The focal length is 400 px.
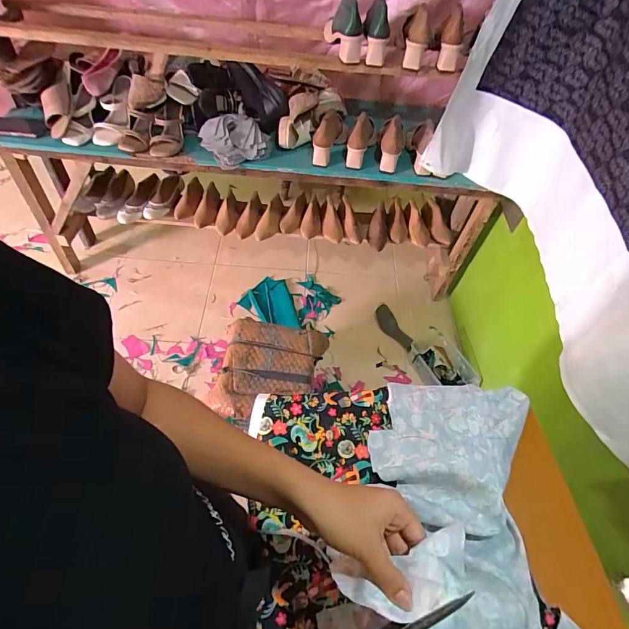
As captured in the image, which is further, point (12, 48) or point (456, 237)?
point (456, 237)

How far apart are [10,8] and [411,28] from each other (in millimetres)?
1153

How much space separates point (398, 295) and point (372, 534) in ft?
4.785

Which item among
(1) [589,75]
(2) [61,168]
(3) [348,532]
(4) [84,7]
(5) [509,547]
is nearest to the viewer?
(3) [348,532]

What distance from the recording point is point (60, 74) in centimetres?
121.1

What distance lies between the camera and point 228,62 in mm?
1128

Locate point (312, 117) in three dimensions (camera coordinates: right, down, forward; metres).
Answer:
(-0.007, -0.621, 1.247)

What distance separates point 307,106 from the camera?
43.71 inches

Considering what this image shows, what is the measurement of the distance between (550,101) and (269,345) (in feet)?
3.406

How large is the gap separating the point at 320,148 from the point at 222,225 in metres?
0.609

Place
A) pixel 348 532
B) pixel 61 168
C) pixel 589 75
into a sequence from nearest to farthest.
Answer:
1. pixel 348 532
2. pixel 589 75
3. pixel 61 168

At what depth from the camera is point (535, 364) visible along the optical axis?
45.98 inches

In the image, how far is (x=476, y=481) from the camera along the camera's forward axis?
0.533 m

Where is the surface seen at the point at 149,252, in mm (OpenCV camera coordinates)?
(-749, -282, 1798)

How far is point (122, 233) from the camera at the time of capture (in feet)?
6.125

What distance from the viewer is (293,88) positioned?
3.993ft

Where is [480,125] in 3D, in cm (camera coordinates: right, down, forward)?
(48.3, -55.2, 115.6)

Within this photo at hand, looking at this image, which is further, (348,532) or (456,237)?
(456,237)

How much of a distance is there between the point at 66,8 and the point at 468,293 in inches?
65.37

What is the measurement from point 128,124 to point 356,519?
4.154 ft

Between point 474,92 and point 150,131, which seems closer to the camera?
point 474,92

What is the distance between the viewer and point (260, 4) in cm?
121.9

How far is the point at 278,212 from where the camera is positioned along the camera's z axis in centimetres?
163.1
